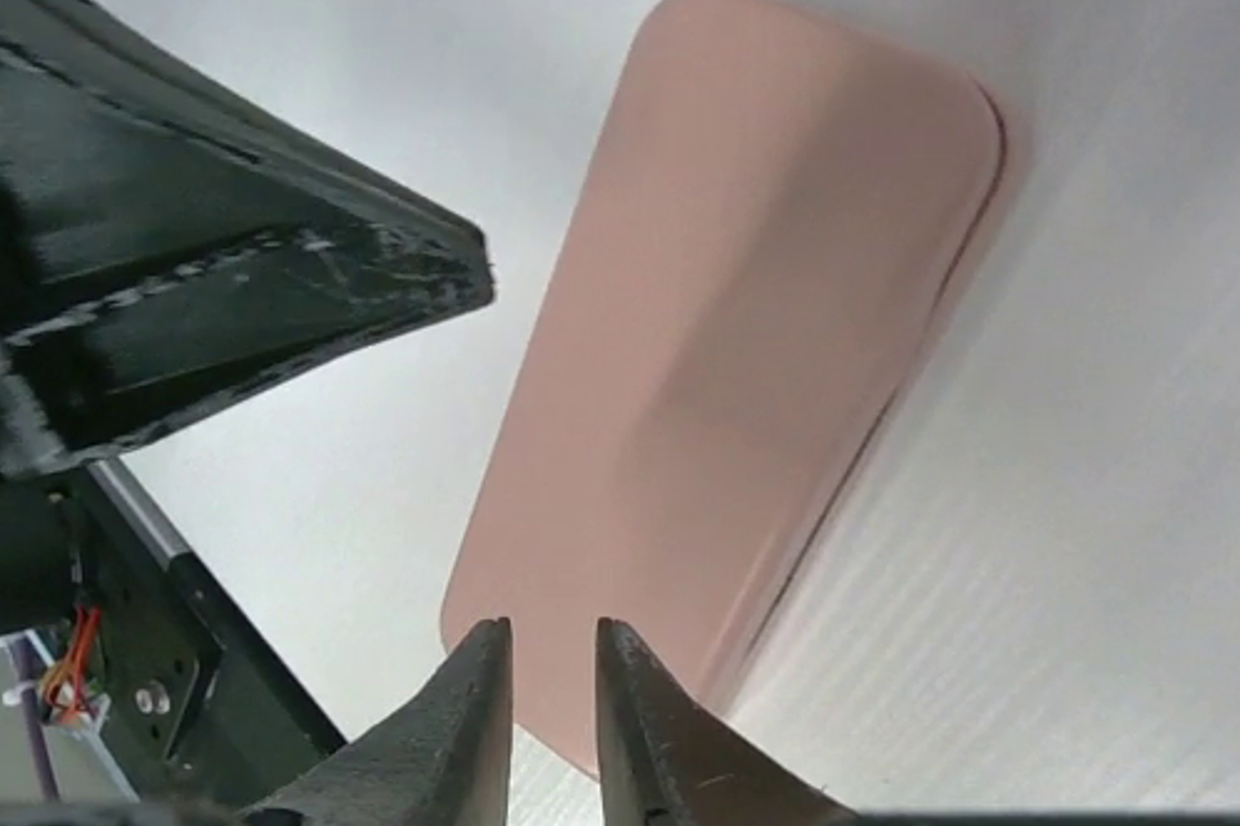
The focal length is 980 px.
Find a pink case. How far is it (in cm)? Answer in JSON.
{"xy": [793, 177], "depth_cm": 17.7}
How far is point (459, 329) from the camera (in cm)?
26.7
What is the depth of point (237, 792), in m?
0.376
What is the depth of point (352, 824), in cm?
7.4
